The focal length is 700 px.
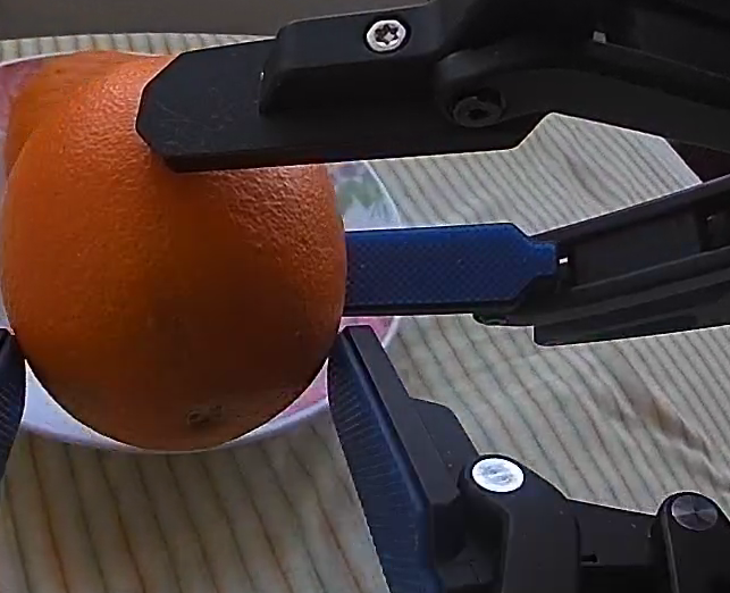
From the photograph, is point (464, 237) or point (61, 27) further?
point (61, 27)

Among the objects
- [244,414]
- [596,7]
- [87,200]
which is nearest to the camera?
[596,7]

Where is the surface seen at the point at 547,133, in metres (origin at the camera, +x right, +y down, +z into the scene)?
(0.109, -0.089, 0.391)

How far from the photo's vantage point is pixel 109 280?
9.6 centimetres

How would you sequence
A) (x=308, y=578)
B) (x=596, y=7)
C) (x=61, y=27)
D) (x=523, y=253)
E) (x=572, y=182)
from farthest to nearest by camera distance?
(x=61, y=27) > (x=572, y=182) > (x=308, y=578) > (x=523, y=253) > (x=596, y=7)

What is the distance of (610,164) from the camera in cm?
38.6

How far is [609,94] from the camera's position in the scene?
8.0 cm

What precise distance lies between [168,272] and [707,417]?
0.26 m

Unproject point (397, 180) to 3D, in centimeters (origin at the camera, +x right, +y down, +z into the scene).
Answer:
(1.6, -5.3, 31.8)

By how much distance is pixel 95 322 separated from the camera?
9.8 centimetres

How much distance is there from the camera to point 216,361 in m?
0.10

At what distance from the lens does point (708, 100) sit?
82mm

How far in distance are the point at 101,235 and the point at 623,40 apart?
7.5cm

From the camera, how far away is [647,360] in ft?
0.94

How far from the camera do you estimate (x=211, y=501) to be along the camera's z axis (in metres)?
0.18

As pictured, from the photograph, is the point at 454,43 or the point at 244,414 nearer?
the point at 454,43

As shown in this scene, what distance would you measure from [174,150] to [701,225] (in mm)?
104

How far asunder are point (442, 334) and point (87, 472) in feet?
0.45

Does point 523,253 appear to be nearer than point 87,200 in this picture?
No

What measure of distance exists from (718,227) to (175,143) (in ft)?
0.36

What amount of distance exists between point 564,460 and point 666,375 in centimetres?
8.0

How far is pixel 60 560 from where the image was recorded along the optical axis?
0.16 m

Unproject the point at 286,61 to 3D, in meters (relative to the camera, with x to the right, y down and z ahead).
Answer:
(-0.009, -0.028, 0.079)
